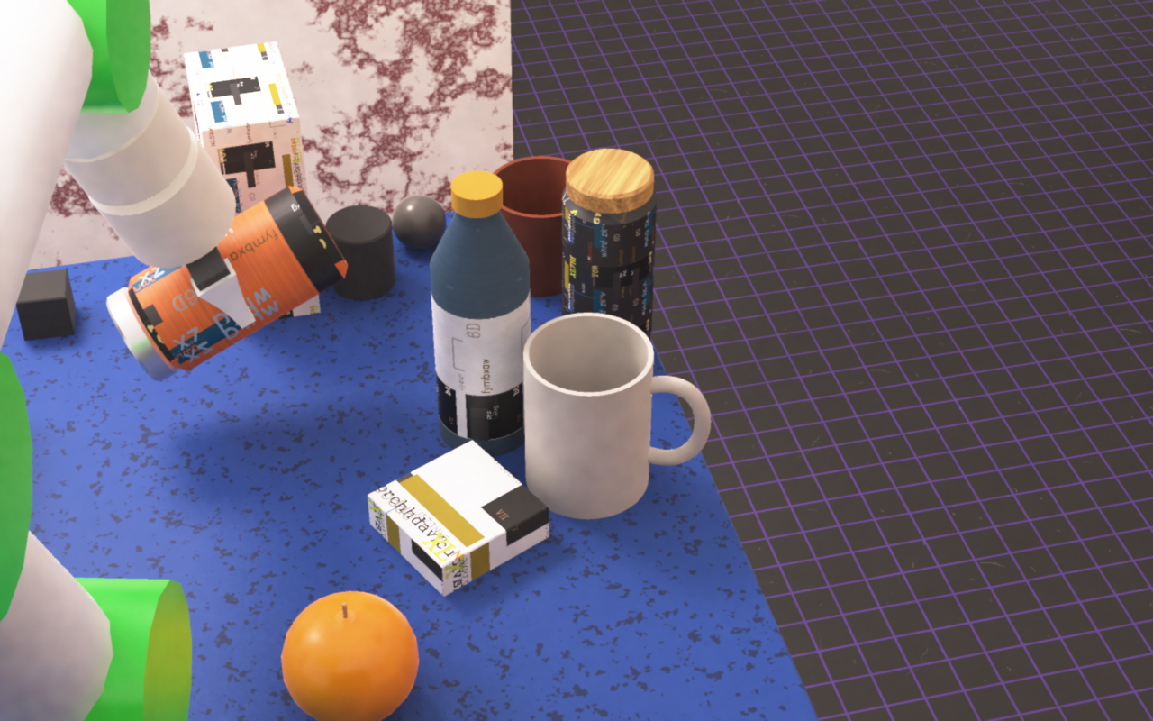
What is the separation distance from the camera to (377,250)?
126.2 centimetres

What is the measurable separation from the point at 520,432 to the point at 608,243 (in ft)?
0.435

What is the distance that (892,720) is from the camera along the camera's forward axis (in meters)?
1.780

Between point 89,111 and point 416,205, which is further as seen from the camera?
point 416,205

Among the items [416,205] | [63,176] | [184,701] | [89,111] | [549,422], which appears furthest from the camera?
[63,176]

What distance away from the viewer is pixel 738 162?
2527 millimetres

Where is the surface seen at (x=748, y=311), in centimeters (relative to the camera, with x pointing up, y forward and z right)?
(6.1, 227.3, 21.4)

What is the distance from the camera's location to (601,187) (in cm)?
114.7

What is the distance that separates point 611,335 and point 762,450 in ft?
3.228

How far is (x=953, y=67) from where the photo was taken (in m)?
2.727

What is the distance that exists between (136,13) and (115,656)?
1.195 ft

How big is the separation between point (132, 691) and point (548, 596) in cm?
36.0

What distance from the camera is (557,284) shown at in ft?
4.212

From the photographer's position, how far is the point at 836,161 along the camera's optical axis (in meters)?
2.530

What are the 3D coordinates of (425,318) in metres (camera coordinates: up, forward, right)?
(0.029, 1.271, -0.105)

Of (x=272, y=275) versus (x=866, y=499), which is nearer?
(x=272, y=275)

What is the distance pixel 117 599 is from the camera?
0.774 m
